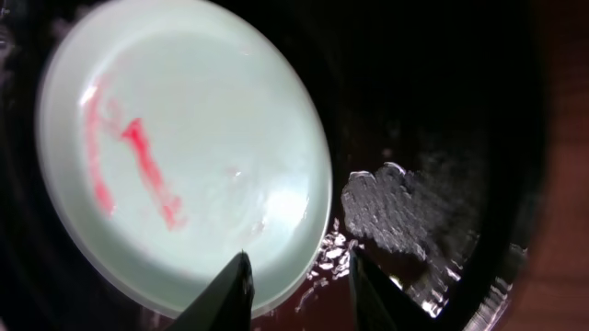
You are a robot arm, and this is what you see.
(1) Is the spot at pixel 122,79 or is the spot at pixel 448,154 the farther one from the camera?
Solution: The spot at pixel 122,79.
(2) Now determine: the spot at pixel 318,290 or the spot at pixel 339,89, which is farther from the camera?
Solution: The spot at pixel 318,290.
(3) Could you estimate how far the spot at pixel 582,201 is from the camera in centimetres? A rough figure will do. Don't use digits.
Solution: Thirteen centimetres.
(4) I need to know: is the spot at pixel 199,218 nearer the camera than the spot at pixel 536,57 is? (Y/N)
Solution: N.
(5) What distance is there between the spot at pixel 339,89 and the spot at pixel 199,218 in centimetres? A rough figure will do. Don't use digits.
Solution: Eleven centimetres.
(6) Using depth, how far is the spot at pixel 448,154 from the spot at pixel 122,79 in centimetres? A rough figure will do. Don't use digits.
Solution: Nineteen centimetres.
